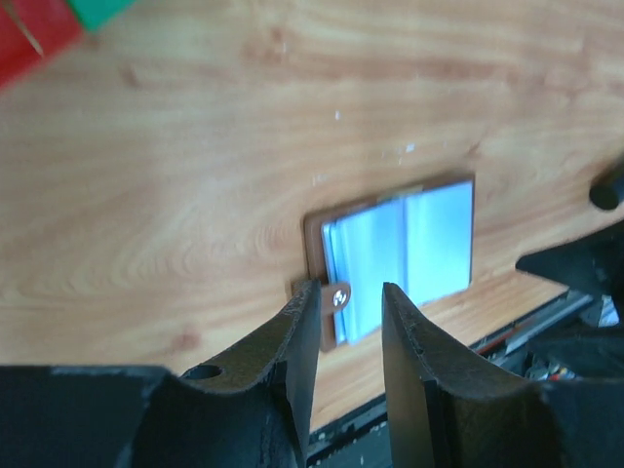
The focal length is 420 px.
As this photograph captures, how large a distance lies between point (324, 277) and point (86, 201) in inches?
5.64

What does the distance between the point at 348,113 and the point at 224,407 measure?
0.796 feet

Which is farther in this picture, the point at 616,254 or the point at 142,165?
the point at 616,254

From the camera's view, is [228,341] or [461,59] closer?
[228,341]

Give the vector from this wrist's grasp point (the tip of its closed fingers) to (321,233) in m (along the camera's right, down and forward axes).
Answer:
(-0.007, -0.019, 0.123)

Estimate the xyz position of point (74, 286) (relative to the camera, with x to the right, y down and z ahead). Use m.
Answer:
(-0.111, 0.025, 0.209)

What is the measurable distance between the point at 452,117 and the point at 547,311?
335 mm

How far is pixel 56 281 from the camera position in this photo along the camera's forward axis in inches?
8.06

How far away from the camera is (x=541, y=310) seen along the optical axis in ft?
1.656

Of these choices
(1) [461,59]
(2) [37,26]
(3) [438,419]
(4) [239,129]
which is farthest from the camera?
(1) [461,59]

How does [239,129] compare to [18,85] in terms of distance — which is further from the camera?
[239,129]

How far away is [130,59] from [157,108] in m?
0.023

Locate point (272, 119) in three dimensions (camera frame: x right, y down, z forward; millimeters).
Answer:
(-21, -64, 240)

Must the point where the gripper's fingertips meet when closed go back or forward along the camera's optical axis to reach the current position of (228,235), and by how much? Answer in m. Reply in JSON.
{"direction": "forward", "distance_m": 0.096}

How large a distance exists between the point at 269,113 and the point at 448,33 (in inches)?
6.07

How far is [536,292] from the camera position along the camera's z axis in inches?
18.96

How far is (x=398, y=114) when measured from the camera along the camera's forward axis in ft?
0.945

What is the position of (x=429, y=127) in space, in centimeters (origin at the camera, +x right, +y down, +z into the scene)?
(8.8, -8.0, 30.8)

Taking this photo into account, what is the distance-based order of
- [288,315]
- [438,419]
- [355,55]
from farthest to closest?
[355,55], [288,315], [438,419]

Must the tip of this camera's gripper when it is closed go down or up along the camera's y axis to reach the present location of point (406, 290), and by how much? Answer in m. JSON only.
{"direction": "down", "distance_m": 0.025}

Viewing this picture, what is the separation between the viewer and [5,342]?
7.91 inches

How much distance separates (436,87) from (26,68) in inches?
9.61

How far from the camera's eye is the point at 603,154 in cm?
48.3

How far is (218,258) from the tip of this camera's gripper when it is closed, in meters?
0.117

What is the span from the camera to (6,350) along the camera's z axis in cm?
20.2

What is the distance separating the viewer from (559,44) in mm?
371

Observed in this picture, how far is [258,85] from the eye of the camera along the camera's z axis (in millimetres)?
230
